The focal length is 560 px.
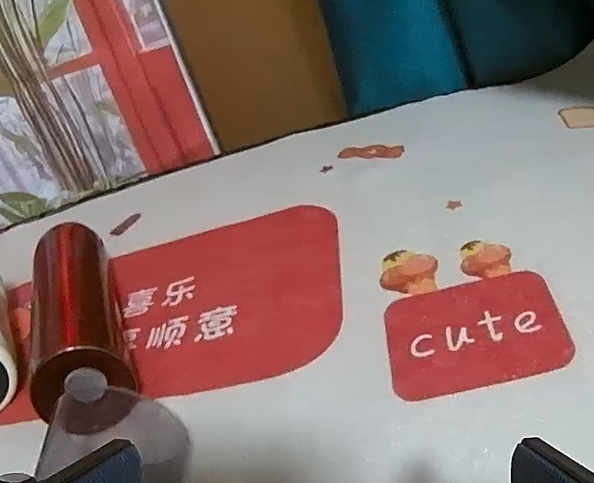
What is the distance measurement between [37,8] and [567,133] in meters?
0.681

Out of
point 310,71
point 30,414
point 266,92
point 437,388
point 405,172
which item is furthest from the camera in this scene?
point 266,92

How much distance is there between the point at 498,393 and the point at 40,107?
29.49 inches

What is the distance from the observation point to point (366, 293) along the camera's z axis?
1.107 feet

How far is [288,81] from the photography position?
0.644m

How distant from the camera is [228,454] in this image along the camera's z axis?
0.882ft

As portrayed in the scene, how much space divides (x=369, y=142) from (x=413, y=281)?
0.687ft

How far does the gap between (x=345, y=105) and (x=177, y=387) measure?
1.227 feet

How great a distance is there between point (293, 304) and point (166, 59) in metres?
0.536

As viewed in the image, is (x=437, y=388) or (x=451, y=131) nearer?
(x=437, y=388)

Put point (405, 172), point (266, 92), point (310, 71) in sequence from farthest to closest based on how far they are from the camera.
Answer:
point (266, 92) → point (310, 71) → point (405, 172)

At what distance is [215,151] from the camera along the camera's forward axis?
0.838 metres

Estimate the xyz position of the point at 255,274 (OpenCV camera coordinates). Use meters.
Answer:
(-0.028, 0.022, 0.391)

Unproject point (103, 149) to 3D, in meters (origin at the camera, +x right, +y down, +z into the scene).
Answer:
(-0.288, -0.142, 0.811)

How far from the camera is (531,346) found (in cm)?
26.4

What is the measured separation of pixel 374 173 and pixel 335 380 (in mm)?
215

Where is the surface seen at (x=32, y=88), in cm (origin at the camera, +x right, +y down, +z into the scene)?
(-38.4, -22.9, 74.8)

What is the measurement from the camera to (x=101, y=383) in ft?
0.979

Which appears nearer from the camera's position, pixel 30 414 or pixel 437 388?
pixel 437 388

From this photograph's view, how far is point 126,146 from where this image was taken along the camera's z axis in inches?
31.98

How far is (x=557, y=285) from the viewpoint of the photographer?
0.291m

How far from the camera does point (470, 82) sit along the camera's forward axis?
0.555 meters

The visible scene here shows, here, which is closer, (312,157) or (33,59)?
(312,157)
